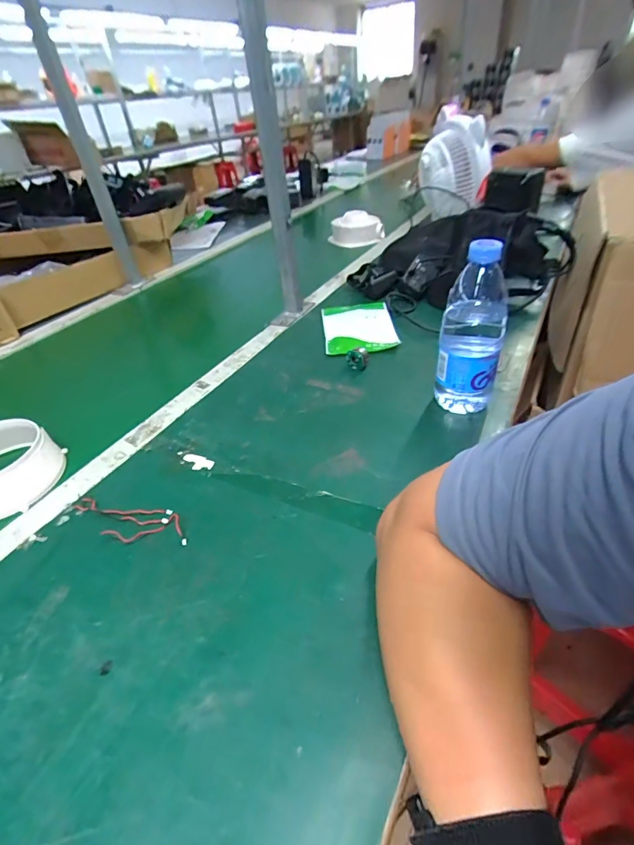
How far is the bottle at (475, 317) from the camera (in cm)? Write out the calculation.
Edges: (488, 238), (458, 414)
Real size ≈ 20.4 cm
Size in the image = √((488 - 458)² + (414 - 238)²) = 179 px
Focal length ≈ 430 px
Depth = focal length · real size / size in the image = 430 · 20.4 / 179 = 49.0 cm
